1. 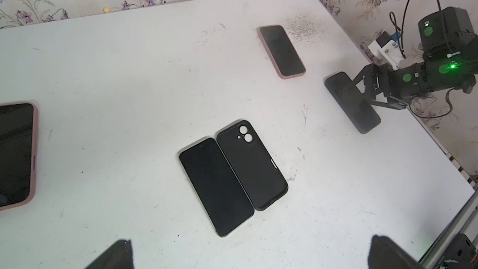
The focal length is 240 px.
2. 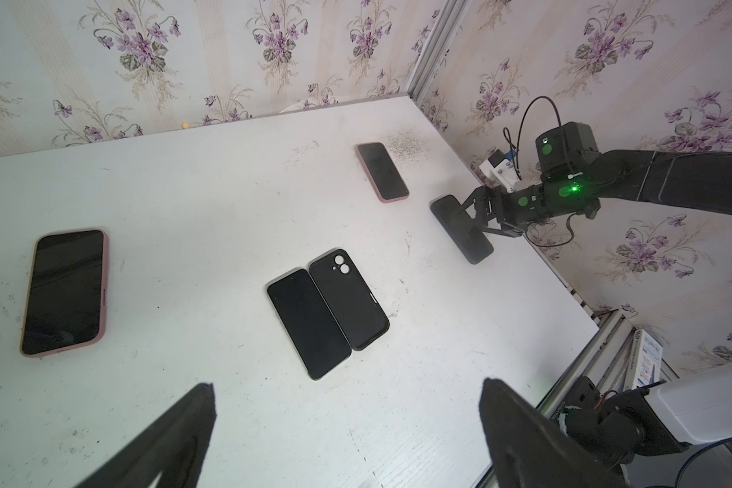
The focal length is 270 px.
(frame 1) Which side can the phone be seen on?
left
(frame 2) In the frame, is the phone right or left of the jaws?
left
